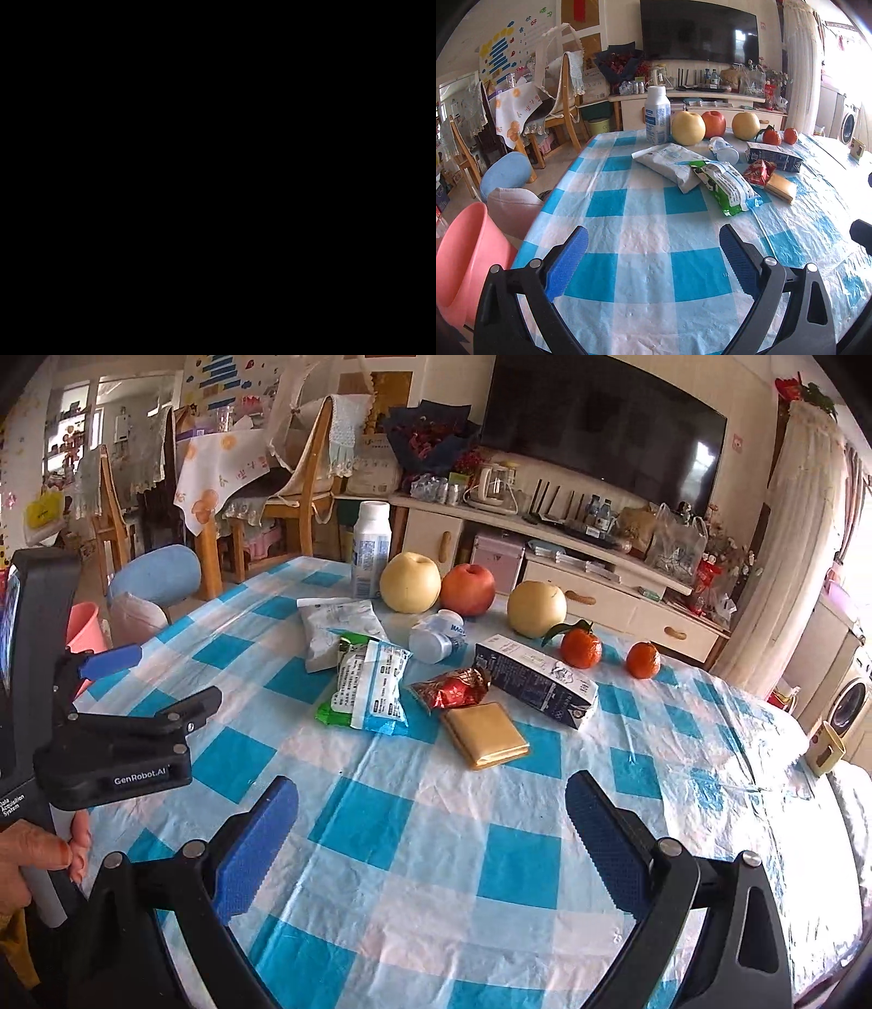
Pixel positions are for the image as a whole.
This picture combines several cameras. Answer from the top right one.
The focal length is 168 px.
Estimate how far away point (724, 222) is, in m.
0.195
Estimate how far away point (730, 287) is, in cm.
12.6
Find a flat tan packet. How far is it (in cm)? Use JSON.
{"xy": [781, 187], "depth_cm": 22.1}
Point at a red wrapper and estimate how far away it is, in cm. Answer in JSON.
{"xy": [759, 172], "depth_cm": 23.7}
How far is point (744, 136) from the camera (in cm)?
38.6
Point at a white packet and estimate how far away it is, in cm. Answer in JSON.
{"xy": [670, 167], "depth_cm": 26.7}
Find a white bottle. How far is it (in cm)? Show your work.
Pixel: (658, 118)
Opposite edges: (644, 114), (670, 113)
Apparent size = sqrt((670 - 644)**2 + (114 - 113)**2) = 26 px
True size ~ 5.8 cm
Distance from the camera = focal length * true size / apparent size = 168 * 5.8 / 26 = 37.5 cm
